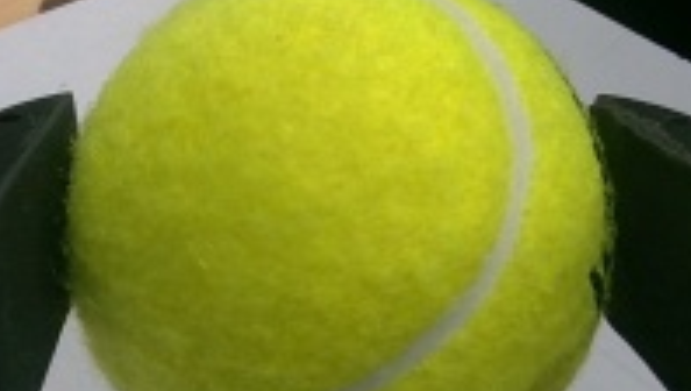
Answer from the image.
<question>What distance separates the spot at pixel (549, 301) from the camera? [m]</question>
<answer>I'd say 0.084 meters.</answer>
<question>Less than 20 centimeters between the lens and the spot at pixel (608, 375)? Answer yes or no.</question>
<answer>No</answer>
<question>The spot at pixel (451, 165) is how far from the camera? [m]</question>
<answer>Around 0.081 meters.</answer>
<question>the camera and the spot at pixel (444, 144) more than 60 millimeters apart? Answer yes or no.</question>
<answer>Yes</answer>
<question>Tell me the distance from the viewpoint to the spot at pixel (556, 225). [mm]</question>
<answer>86 millimeters, roughly.</answer>
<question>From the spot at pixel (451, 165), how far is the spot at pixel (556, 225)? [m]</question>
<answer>The distance is about 0.014 meters.</answer>
